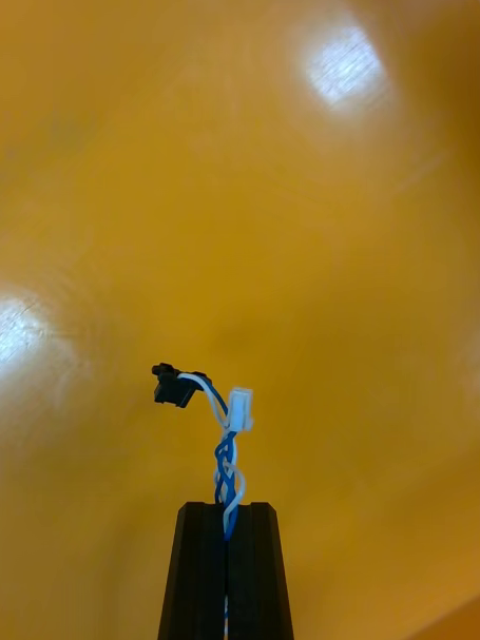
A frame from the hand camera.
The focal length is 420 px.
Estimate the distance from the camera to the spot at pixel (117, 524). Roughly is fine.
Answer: The camera is 139 mm from the spot at pixel (117, 524).
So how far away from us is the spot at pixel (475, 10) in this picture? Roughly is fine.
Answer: About 110 mm.
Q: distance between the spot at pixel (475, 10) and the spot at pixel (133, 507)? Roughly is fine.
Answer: roughly 177 mm
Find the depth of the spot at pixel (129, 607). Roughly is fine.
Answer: It's about 146 mm away.
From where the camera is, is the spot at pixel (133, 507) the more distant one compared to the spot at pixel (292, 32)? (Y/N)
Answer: Y
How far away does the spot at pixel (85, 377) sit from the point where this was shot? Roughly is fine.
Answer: Somewhere near 128 mm.
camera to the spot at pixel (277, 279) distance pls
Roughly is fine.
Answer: I'd say 124 mm.
